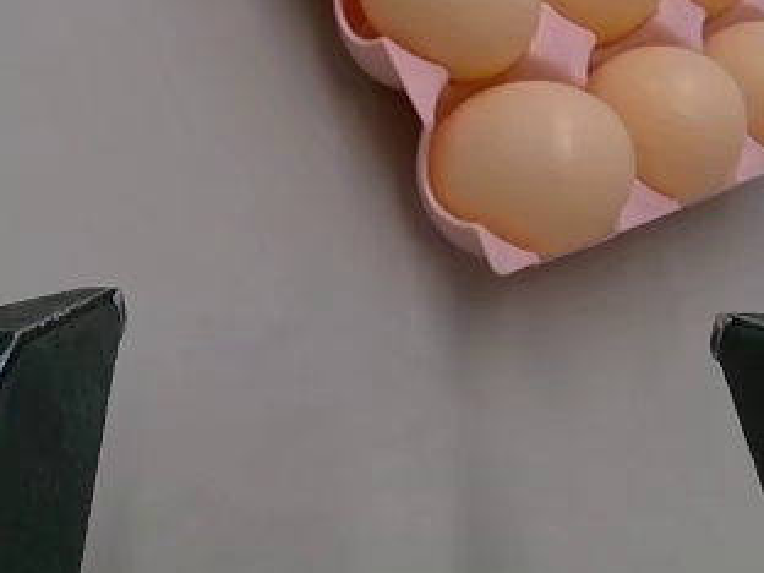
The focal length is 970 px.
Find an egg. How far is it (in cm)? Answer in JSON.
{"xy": [532, 160], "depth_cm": 20.2}
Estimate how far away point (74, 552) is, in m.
0.089
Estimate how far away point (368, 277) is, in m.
0.215
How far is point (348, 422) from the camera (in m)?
0.195
